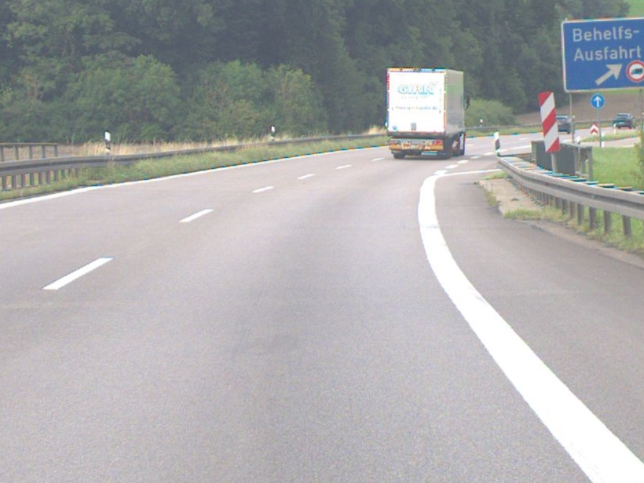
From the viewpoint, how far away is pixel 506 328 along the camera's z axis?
2060cm

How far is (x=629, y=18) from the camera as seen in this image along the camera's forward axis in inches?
2987

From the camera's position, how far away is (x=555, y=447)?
1305 centimetres

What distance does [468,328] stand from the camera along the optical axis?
2064 centimetres

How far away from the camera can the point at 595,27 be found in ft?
249

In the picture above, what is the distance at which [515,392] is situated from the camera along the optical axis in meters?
15.7

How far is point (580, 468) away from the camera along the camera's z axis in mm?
12214

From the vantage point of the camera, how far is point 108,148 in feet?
239

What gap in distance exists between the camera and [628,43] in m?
76.0
